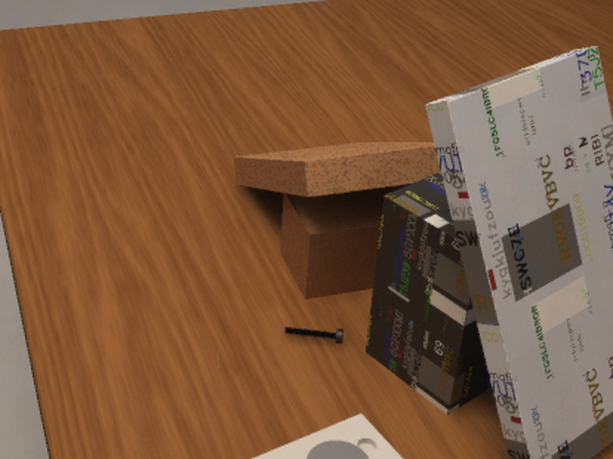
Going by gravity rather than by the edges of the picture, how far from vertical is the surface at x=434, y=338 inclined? approximately 0°
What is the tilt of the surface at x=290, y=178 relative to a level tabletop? approximately 90°
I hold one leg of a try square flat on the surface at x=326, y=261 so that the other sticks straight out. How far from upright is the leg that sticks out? approximately 90°
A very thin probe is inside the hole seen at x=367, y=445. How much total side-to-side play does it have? approximately 0.013 meters
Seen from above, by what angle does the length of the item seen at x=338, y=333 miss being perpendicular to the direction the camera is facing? approximately 6°
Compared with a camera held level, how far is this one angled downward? approximately 33°
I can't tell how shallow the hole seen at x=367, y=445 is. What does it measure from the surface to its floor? approximately 0.005 meters
